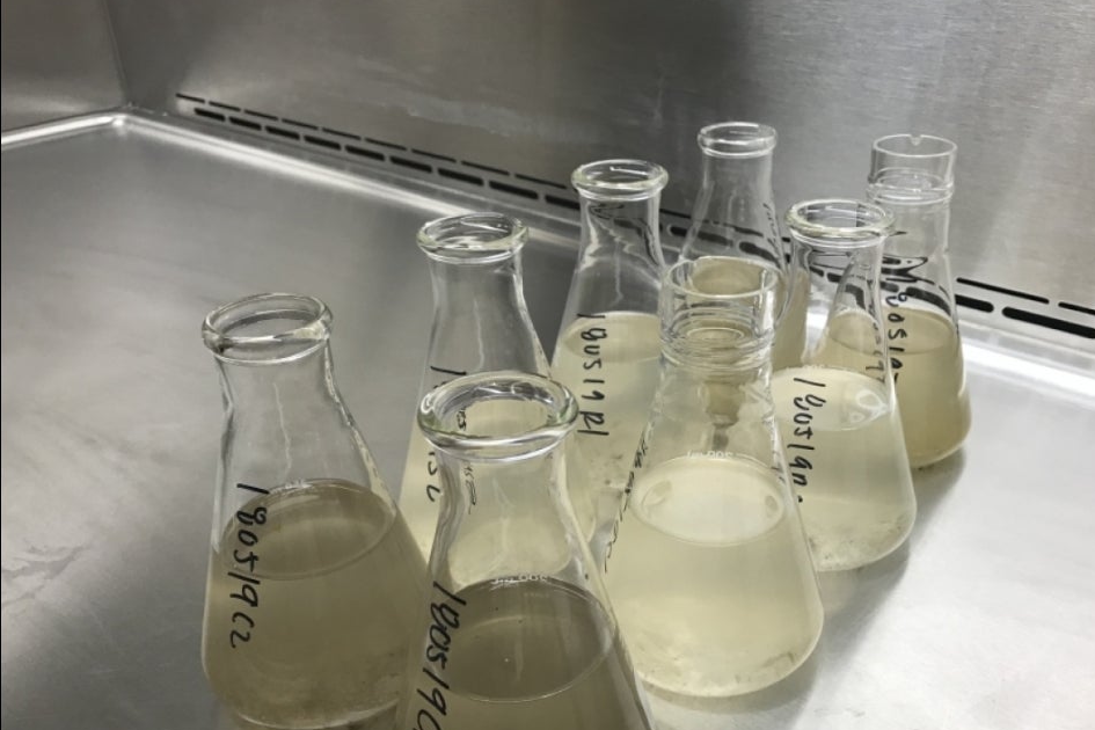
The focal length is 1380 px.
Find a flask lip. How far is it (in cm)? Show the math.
Pixel: (502, 433)
Edges: (416, 418), (577, 413)
Span in the image = √((577 − 416)² + (418 − 413)²) = 161 px
Physical span ≈ 4.5 cm
Depth = focal length × physical span ÷ span in the image = 1380 × 4.5 ÷ 161 = 38.6 cm
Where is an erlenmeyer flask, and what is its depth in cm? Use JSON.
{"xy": [516, 656], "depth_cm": 39.8}
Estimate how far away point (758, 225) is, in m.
0.60
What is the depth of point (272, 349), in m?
0.43
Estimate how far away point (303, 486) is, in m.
0.46
